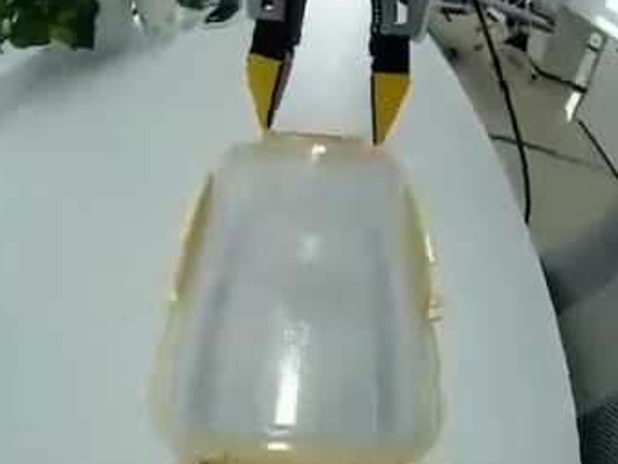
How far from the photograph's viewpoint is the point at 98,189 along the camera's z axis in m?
0.301

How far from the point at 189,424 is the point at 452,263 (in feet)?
0.675

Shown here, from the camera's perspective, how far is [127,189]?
30.1cm

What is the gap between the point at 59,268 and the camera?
244 millimetres

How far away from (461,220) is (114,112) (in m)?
0.376

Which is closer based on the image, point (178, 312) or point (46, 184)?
point (178, 312)

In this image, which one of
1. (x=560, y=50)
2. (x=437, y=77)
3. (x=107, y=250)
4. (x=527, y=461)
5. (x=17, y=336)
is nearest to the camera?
(x=527, y=461)

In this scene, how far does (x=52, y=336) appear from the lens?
8.14 inches

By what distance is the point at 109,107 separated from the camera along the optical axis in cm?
40.0

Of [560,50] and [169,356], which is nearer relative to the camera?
[169,356]

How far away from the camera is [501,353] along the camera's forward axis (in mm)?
222

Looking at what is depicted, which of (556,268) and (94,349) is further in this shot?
(556,268)

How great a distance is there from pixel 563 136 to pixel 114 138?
2571 millimetres

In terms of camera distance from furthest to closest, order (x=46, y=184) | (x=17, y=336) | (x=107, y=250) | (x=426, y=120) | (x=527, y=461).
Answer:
(x=426, y=120)
(x=46, y=184)
(x=107, y=250)
(x=17, y=336)
(x=527, y=461)

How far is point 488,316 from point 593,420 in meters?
0.121

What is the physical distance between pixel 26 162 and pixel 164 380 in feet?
1.007

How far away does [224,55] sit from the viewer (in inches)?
19.53

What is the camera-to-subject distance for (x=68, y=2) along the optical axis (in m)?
0.404

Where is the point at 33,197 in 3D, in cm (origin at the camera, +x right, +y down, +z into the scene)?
(-25.4, -4.2, 29.6)

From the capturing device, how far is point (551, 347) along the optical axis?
226 millimetres

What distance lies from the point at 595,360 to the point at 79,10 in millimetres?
718

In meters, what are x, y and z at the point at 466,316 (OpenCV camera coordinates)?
(0.105, 0.054, 0.240)

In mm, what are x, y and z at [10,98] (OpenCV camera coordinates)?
(-469, -235, 456)
